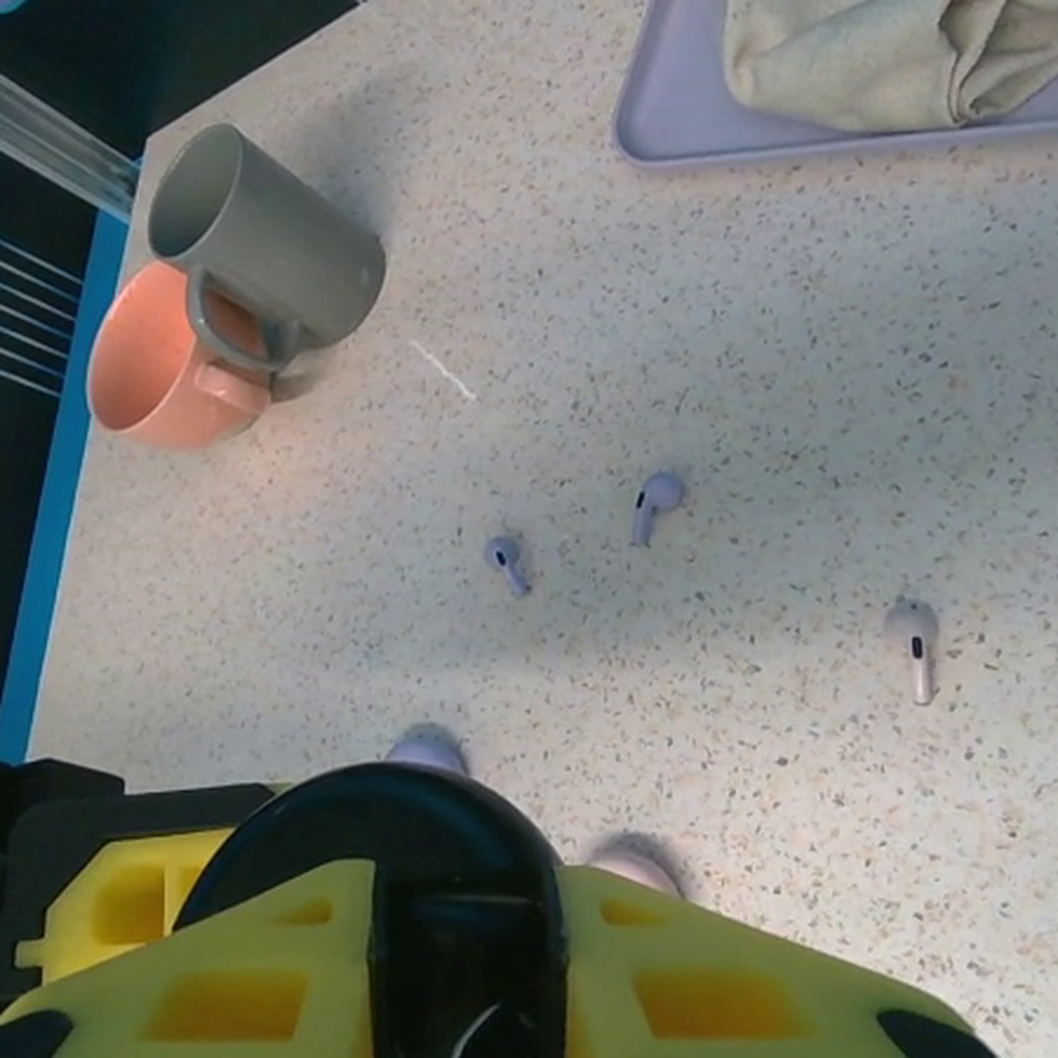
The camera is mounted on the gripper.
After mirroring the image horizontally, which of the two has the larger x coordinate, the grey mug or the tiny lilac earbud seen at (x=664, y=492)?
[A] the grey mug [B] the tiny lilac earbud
[A]
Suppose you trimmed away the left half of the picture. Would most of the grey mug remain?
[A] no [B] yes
[A]
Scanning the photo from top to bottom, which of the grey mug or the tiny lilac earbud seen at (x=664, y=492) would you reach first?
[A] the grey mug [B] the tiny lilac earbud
[A]
